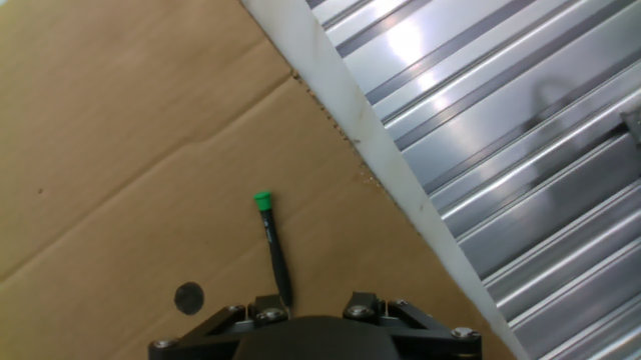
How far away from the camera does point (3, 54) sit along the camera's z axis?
29.6 centimetres

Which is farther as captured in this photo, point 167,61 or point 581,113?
point 581,113

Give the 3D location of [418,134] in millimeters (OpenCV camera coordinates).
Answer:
(69, -30, 329)

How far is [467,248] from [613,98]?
6.09 inches

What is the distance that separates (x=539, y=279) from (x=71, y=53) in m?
0.37

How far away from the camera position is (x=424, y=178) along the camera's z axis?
33.1 centimetres

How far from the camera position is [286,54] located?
0.31m

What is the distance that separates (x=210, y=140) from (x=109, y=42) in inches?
3.57

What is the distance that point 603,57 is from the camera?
33.3 centimetres

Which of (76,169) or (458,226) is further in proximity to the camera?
(458,226)

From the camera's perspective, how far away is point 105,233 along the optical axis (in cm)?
31.2

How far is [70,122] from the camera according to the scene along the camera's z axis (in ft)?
1.00

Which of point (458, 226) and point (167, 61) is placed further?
point (458, 226)

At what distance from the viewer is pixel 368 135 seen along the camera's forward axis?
32.3 centimetres

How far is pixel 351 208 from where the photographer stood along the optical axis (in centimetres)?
32.1

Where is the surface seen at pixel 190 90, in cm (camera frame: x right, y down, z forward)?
(-9.0, -5.8, 30.7)

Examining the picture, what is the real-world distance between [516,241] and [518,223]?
14 millimetres

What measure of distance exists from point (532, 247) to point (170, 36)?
0.30m

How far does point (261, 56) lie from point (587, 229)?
272 mm

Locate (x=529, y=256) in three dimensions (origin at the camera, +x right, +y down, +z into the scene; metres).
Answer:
(0.155, 0.061, 0.342)

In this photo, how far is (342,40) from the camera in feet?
1.05
